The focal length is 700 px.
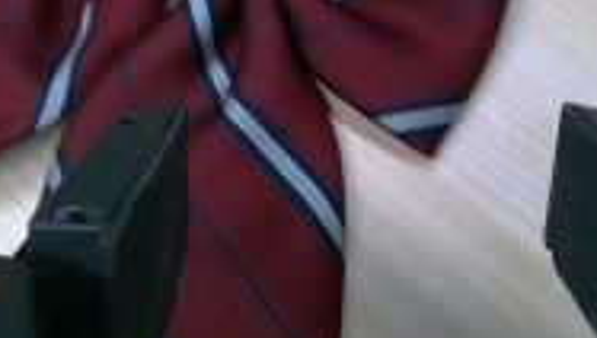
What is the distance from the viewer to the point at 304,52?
13.8 centimetres

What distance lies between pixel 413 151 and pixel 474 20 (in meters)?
0.028

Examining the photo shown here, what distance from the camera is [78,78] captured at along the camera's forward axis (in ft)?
0.481

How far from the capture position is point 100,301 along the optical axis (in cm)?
6.7

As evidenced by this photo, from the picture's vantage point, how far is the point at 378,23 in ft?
0.450

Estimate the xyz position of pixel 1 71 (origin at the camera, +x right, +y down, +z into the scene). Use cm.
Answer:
(-6.3, -2.1, 14.7)

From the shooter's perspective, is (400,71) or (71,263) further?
(400,71)

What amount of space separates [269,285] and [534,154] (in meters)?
0.055

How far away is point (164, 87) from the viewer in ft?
0.458

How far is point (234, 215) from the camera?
12.9 centimetres

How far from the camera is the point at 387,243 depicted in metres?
0.131

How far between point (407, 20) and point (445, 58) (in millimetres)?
11

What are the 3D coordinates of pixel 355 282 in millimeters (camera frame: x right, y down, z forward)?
(11, 20, 130)

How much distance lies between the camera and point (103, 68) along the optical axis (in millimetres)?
145

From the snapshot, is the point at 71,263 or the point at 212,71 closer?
the point at 71,263

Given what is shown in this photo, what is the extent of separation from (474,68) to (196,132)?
5.5 centimetres

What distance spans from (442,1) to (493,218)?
4.3cm

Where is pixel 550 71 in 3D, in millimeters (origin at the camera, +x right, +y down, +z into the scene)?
(50, -19, 136)

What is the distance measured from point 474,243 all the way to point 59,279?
0.082 m

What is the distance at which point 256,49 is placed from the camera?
5.37 inches
